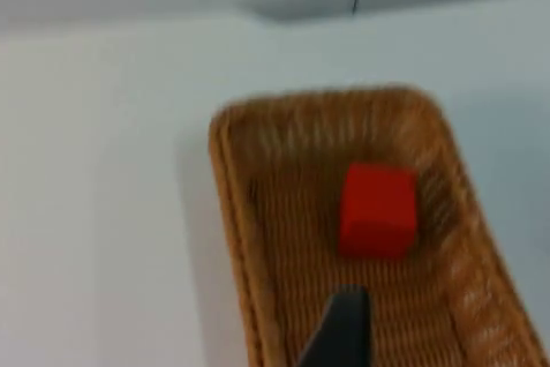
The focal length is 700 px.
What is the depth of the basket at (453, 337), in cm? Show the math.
True span: about 18.3 cm
Edges: (237, 281), (489, 235)
Span in the image = sqrt((489 - 237)^2 + (281 - 235)^2) = 256 px
Depth = focal length * true span / span in the image = 700 * 18.3 / 256 = 50.0 cm
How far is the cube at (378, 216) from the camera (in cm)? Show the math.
True span: about 6.7 cm
Edges: (375, 256), (382, 165)
Span in the image = sqrt((382 - 375)^2 + (256 - 165)^2) = 91 px
Depth = focal length * true span / span in the image = 700 * 6.7 / 91 = 51.5 cm
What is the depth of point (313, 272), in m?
0.522
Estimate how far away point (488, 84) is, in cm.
69.2
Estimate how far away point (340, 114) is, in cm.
57.1
